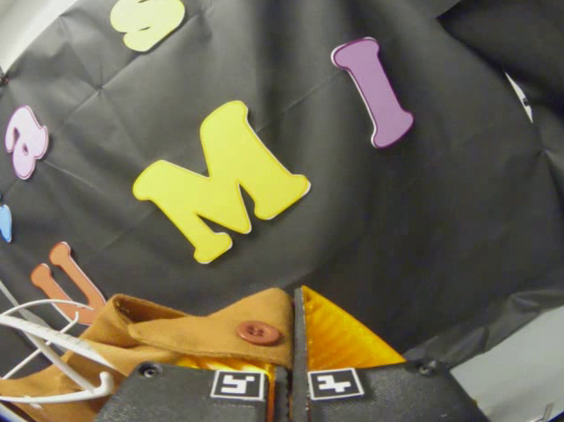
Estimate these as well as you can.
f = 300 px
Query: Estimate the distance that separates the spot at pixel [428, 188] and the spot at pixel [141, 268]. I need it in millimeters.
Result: Approximately 792 mm
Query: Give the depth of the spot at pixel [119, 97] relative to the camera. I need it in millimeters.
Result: Approximately 612 mm
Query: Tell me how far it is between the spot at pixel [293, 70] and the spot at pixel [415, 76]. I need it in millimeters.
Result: Approximately 309 mm
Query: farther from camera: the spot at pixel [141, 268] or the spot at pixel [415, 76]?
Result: The spot at pixel [141, 268]
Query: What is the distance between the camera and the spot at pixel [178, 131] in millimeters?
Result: Approximately 643 mm
